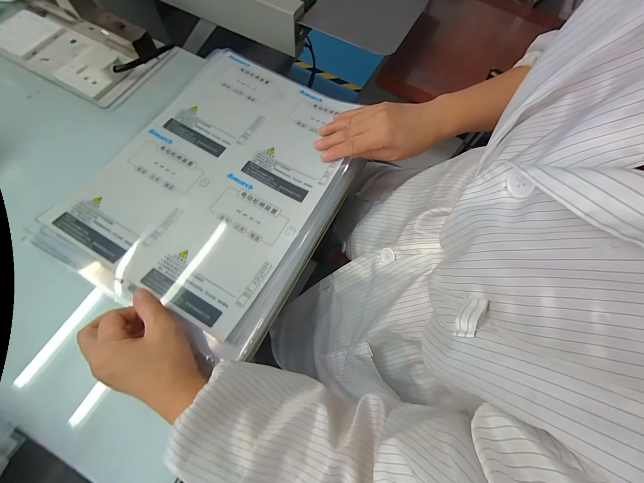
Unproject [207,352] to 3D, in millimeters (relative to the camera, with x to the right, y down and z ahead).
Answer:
(-118, 114, 284)

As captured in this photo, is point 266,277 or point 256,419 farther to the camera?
point 266,277

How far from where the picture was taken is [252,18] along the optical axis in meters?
0.521

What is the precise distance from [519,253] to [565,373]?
6.9 centimetres

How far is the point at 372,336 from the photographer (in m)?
0.315

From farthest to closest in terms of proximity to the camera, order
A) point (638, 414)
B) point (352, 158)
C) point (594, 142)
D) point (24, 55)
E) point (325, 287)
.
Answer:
point (24, 55) → point (325, 287) → point (352, 158) → point (594, 142) → point (638, 414)

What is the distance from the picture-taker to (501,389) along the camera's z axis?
13.4 centimetres

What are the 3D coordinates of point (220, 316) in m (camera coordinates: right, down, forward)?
(-0.110, 0.081, 0.298)

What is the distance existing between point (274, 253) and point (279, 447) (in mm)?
190

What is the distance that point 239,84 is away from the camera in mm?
430

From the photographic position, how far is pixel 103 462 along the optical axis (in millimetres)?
276

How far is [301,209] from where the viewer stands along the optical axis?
353mm

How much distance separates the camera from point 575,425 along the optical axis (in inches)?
4.18

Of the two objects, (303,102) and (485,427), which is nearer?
(485,427)

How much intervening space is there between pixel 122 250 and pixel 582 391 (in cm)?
39.6

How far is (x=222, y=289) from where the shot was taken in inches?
12.35

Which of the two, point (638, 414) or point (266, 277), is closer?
point (638, 414)

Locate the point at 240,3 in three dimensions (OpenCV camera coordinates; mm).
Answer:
(-148, -434, 505)

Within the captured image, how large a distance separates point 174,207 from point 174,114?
155 mm

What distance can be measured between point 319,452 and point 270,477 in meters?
0.043

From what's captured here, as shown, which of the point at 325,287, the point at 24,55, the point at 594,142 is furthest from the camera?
the point at 24,55

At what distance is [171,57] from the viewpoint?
1.520 ft

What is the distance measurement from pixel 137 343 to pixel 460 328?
26.6 centimetres
